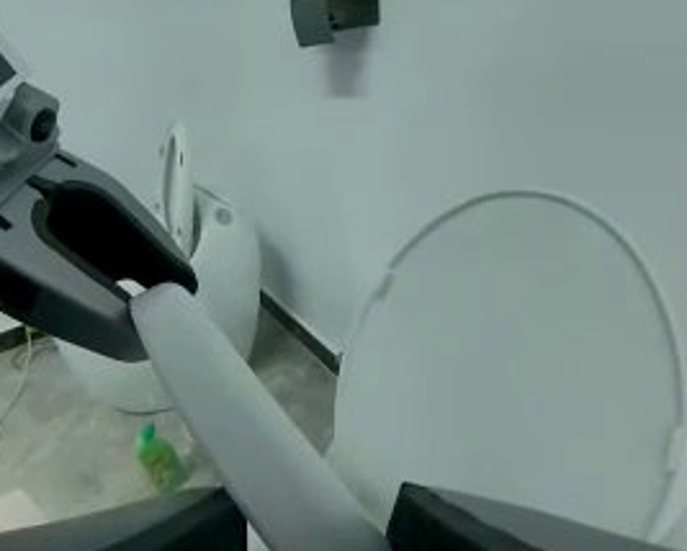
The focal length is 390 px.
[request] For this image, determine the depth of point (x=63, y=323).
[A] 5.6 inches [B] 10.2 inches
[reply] [A]
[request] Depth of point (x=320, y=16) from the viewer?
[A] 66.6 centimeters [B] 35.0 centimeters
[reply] [A]
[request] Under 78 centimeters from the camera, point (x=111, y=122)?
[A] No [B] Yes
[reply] [A]
